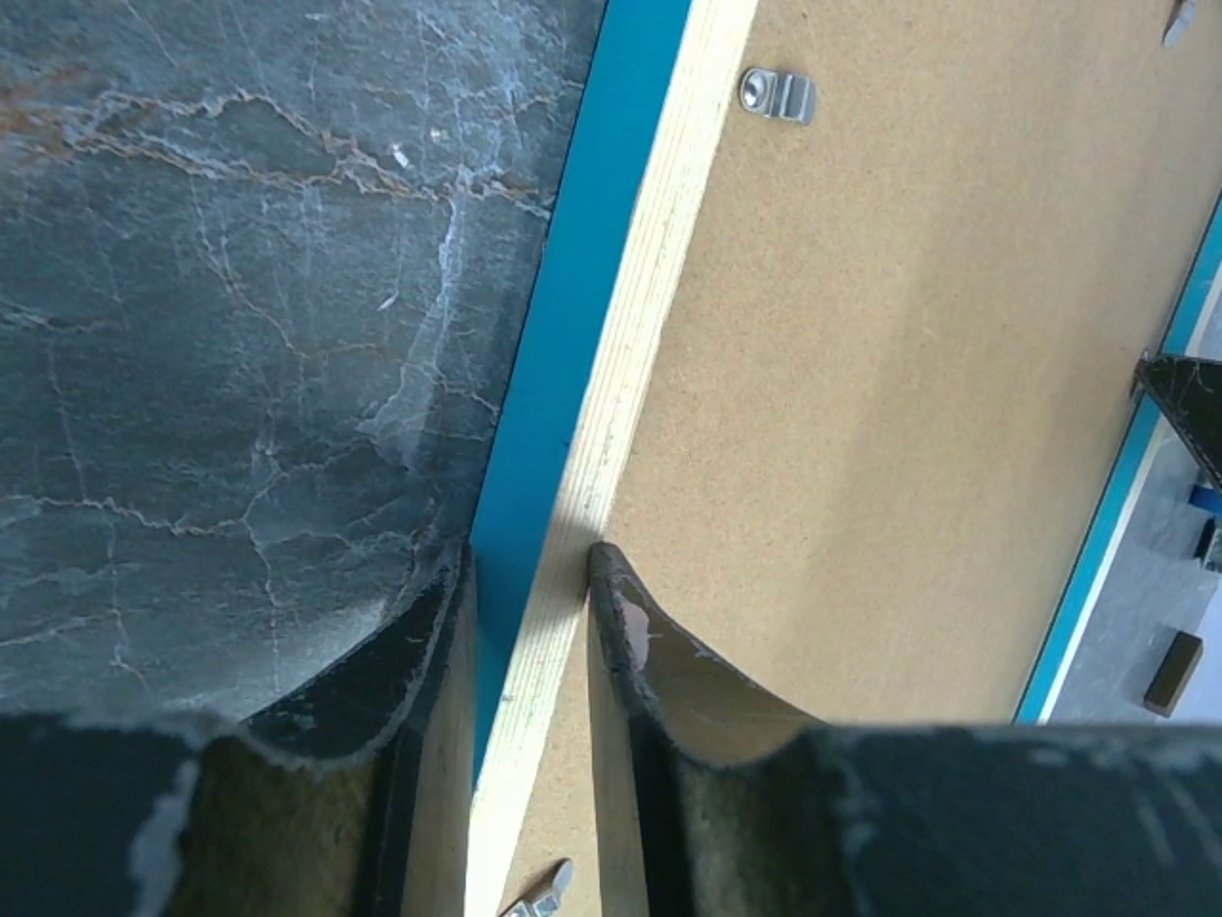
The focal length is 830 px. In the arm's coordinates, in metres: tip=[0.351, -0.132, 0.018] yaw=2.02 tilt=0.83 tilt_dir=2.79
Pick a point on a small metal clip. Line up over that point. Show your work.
Small metal clip: pixel (776, 94)
Spot straight below the gripper: (533, 564)
Offset right in the image ≈ 0.055 m
Offset up in the image ≈ 0.080 m
Image right, in the arm's axes = (cos(yaw), sin(yaw)) = (cos(2.02), sin(2.02)) = (-0.434, 0.901)
Image up, in the arm's axes = (-sin(yaw), cos(yaw)) = (-0.901, -0.434)
Move = offset right · image right + offset up · image up = 0.055 · (-0.434, 0.901) + 0.080 · (-0.901, -0.434) = (-0.096, 0.015) m
New position = tip + move = (0.351, -0.132) + (-0.096, 0.015) = (0.255, -0.117) m
Distance to move = √((-0.096)² + 0.015²) = 0.097 m
Lined up before moving (within 0.02 m)? 0.097 ≥ 0.02, so no
